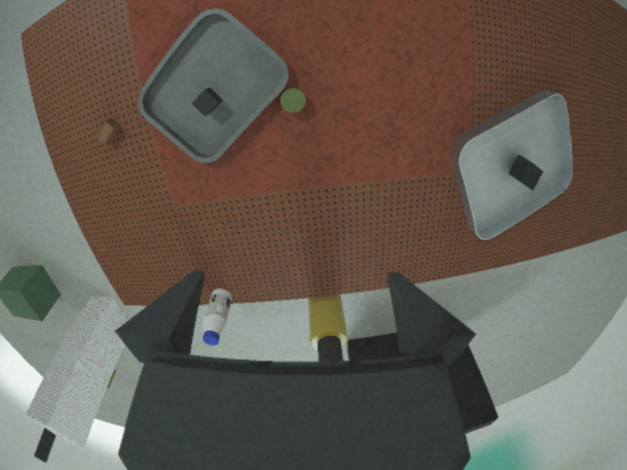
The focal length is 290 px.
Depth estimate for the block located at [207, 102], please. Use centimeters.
Roughly 32.8 cm.

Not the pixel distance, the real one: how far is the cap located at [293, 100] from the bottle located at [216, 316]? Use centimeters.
About 39.2 cm apart.

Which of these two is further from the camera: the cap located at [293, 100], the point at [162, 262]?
I think the point at [162, 262].

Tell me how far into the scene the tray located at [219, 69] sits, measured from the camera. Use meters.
It's 0.328 m away.

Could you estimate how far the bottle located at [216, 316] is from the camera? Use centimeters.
That's 49.3 cm.

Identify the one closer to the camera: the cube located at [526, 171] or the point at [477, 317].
Pretty sure it's the cube located at [526, 171].

